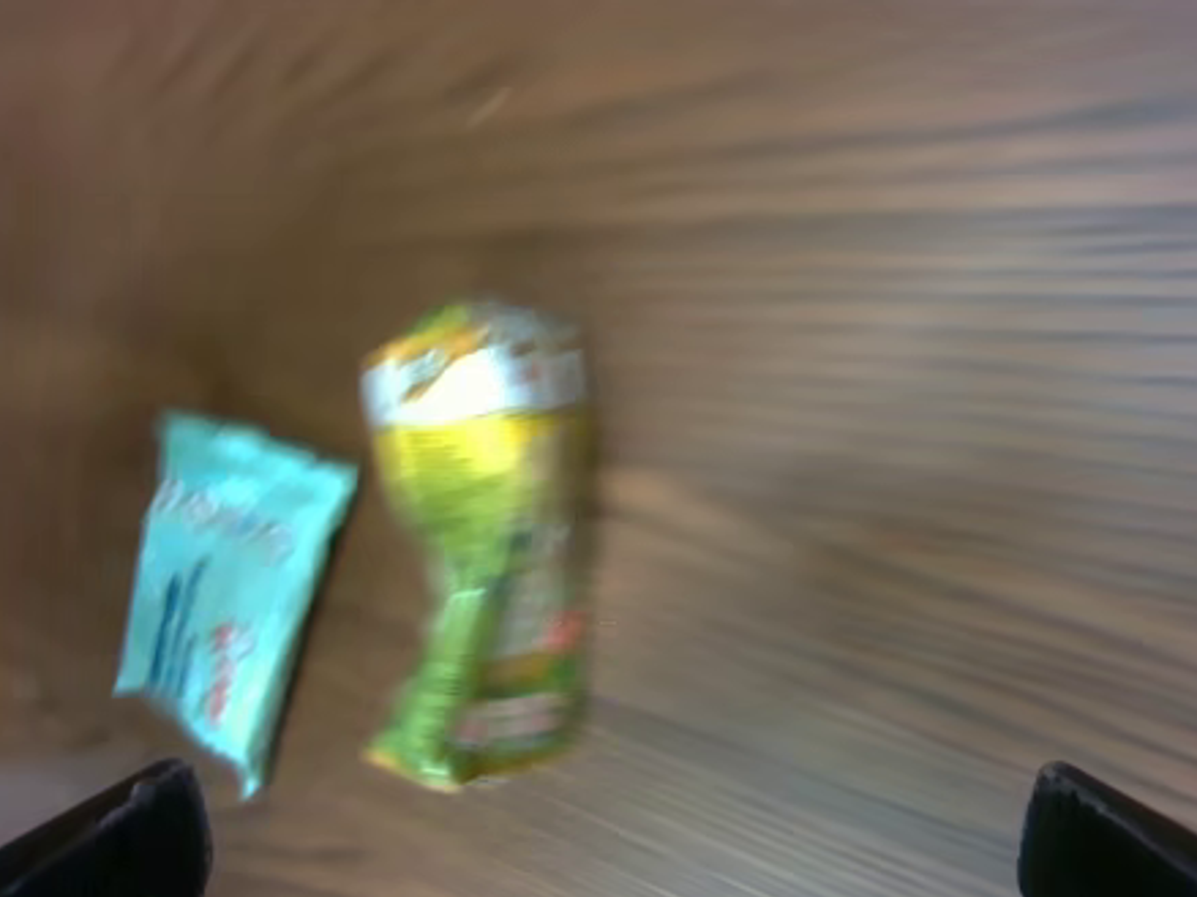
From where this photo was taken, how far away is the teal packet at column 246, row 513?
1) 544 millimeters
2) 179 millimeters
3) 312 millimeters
3
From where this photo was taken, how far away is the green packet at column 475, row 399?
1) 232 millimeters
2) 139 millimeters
1
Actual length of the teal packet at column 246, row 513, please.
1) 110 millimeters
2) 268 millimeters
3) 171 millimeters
1
